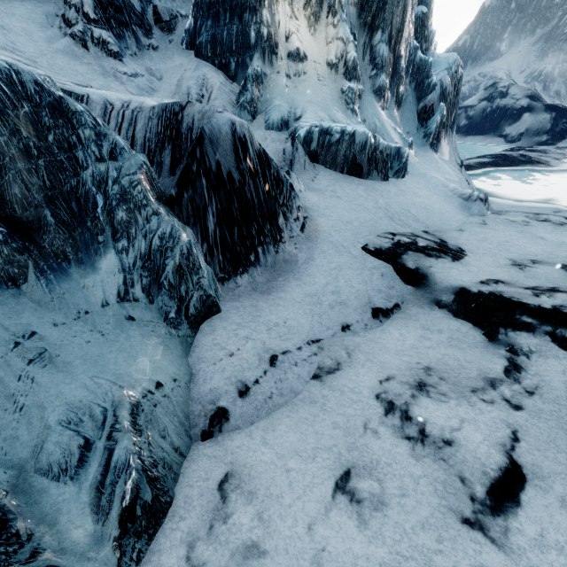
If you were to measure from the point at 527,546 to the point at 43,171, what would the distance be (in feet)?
20.5

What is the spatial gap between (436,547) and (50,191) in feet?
17.9

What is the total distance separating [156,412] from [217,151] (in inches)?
150

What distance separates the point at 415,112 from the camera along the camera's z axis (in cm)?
1374

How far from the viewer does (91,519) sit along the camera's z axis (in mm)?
2361

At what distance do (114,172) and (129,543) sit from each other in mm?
4030

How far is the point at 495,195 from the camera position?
14.4m

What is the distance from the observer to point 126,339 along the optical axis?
3.33 m

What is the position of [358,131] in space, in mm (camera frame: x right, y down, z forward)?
(2302, -4673, 8719)

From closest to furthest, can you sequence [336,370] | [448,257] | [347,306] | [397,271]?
[336,370] < [347,306] < [397,271] < [448,257]

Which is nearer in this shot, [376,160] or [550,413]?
[550,413]

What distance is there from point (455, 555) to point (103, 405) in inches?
138

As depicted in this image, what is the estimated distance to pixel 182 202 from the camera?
440 cm

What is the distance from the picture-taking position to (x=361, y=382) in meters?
4.01

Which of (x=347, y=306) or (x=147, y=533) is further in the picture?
(x=347, y=306)

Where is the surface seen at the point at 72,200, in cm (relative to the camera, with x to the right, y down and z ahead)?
(-263, -103, 353)

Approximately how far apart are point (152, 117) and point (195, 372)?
4.39 metres

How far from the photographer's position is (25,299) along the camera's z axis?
3090 mm

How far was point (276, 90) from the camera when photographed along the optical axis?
10.4 m

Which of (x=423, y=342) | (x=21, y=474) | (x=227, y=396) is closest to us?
(x=21, y=474)

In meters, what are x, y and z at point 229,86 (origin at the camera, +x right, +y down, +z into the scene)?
(-1.90, -6.98, 10.04)

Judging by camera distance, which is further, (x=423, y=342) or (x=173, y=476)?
(x=423, y=342)

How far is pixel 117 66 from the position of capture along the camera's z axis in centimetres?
865
